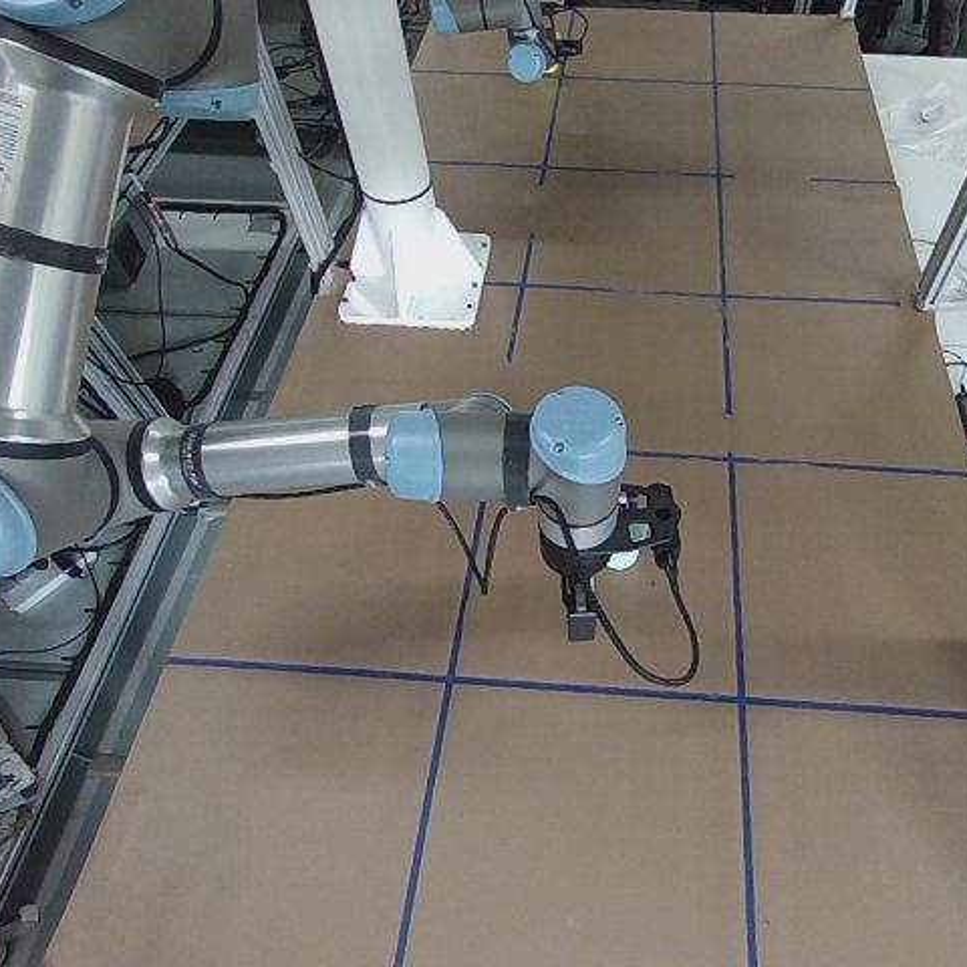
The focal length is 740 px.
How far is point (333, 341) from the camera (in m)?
1.394
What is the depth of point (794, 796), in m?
0.937
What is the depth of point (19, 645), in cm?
180.2
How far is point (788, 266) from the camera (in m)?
1.518
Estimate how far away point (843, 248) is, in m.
1.555
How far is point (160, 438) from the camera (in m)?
0.718
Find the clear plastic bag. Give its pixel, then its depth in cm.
(925, 123), 196.0 cm
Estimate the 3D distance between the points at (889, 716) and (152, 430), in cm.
94.3
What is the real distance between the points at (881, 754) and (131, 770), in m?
0.967
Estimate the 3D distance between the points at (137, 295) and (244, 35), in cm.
222.4
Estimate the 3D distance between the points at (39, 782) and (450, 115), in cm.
178.5
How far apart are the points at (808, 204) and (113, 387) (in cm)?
167.7
